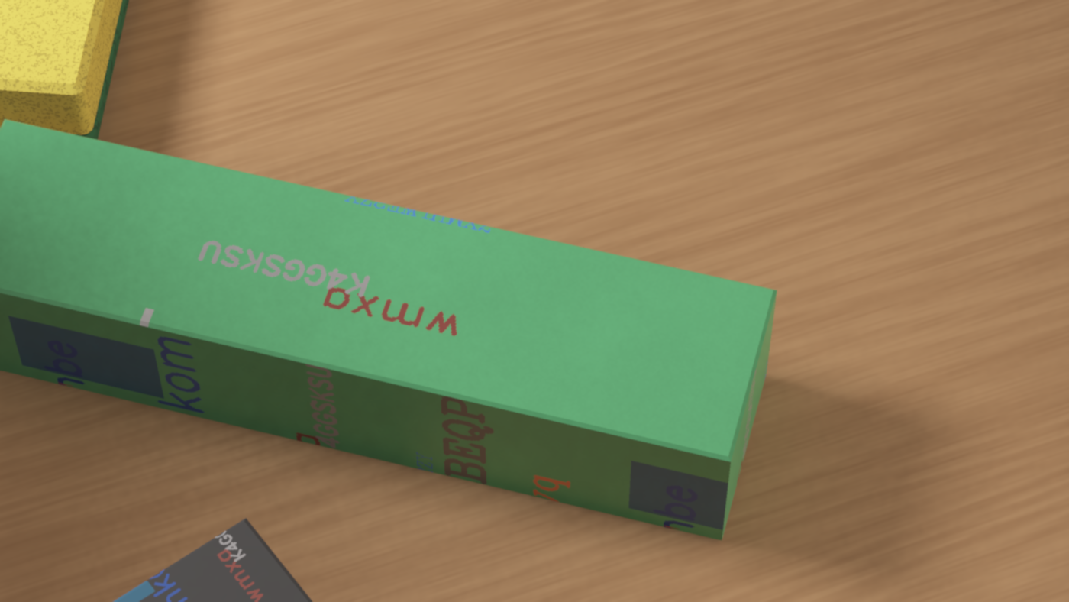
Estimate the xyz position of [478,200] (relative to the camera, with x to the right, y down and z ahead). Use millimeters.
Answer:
(-14, -26, 709)

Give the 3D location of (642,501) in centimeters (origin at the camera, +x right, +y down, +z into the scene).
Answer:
(2.5, 4.7, 64.7)

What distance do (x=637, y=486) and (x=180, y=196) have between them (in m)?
0.131

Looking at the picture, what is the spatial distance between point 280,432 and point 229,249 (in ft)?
0.155

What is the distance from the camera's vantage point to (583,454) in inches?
25.07

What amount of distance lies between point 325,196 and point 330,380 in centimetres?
4.9

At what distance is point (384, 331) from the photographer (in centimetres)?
64.1

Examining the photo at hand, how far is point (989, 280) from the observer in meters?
0.695

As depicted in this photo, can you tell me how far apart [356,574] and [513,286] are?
0.254 ft

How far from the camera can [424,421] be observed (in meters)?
0.644

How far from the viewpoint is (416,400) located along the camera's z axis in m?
0.637

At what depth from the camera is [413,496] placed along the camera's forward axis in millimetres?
660

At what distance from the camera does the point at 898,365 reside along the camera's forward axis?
2.234ft

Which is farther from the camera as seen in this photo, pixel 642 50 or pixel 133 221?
pixel 642 50

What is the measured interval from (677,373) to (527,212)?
90 mm

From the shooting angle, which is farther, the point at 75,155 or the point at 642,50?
the point at 642,50

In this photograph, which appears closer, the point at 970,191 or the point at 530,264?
the point at 530,264

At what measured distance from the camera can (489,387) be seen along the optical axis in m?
0.632

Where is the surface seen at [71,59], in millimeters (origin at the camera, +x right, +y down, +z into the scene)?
(-118, -62, 702)

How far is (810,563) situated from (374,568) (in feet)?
0.337

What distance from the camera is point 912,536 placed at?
2.145 feet
